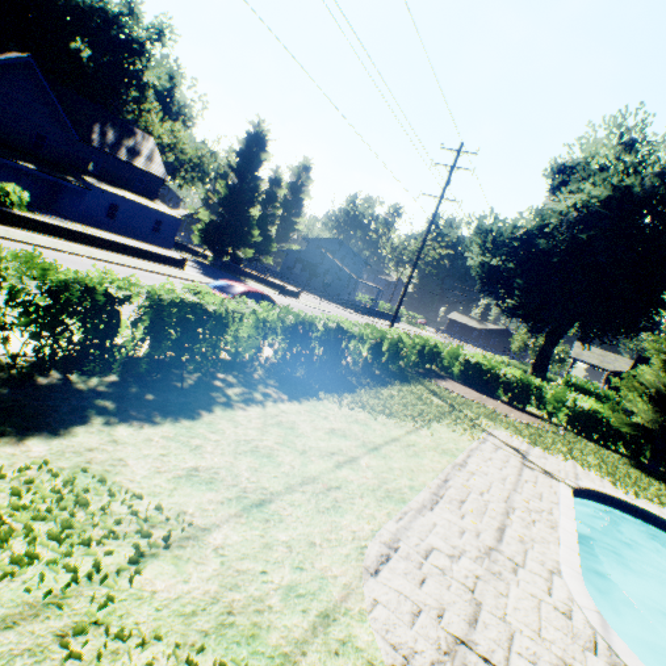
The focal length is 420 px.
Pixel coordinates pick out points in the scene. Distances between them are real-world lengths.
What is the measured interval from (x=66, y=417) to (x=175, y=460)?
1.62 metres

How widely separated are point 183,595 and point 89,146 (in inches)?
1794

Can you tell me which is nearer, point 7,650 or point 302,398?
point 7,650

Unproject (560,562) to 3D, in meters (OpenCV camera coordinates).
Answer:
(3.69, 3.72, 7.14)

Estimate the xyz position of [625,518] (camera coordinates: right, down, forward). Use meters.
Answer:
(8.55, 5.38, 12.78)

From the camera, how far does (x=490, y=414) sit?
18.1m

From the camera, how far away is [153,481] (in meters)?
5.16

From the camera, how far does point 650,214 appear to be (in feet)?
116

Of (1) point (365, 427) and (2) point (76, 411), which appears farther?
(1) point (365, 427)

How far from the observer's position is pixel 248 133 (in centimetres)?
4117

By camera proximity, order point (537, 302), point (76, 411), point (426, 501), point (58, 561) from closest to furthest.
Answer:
point (58, 561) < point (76, 411) < point (426, 501) < point (537, 302)

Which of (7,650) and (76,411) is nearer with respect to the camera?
(7,650)

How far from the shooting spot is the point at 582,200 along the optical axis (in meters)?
31.1

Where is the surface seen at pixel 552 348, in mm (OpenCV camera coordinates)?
(21444, 1435, 41736)

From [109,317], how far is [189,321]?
1.64 metres

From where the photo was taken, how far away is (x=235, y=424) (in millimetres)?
7613

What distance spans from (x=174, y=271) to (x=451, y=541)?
23240 millimetres

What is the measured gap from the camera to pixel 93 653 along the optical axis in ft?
10.0

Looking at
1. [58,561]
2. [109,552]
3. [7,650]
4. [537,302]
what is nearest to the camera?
[7,650]

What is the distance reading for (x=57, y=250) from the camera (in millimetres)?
17810

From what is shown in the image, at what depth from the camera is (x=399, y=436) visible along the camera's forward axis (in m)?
10.6

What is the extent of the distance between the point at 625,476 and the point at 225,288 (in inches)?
641

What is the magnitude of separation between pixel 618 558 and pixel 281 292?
30.6 meters
